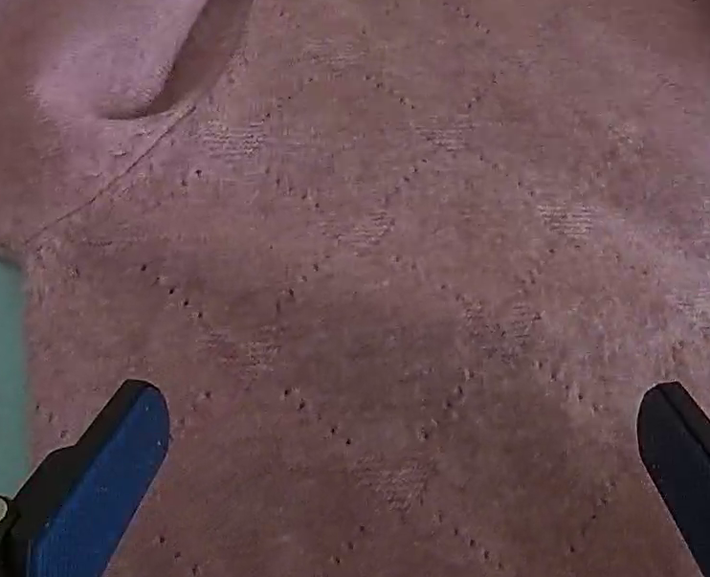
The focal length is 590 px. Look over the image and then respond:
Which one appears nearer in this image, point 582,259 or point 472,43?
point 582,259

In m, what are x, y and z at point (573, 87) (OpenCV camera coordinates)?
(0.085, -0.078, 0.211)

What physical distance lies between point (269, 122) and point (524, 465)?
0.445 feet

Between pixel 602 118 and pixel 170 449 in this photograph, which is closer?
pixel 170 449

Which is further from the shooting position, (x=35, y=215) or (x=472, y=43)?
(x=472, y=43)

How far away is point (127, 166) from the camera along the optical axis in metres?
0.175

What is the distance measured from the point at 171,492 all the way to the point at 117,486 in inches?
2.21

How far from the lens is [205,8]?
0.208 metres

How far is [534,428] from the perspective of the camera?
6.29 inches

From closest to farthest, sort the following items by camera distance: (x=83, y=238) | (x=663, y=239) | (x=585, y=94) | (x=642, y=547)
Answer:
(x=642, y=547) → (x=83, y=238) → (x=663, y=239) → (x=585, y=94)

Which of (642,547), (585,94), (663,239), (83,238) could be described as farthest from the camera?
(585,94)

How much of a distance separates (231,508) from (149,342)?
0.166 ft

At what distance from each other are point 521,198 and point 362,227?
0.184 feet

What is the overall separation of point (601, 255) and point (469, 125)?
0.065 meters

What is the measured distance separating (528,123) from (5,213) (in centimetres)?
18.5

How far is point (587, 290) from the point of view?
17.9 cm

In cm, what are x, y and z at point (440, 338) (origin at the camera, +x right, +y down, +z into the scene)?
(2.4, 1.4, 16.8)

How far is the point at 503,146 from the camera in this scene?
19.9cm

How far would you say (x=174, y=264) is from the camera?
0.549 feet

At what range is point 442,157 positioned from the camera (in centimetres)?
19.5

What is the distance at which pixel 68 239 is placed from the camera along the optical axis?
0.542 feet

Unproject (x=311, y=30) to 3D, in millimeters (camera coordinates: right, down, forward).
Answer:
(-18, -98, 211)

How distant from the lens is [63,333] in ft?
0.508
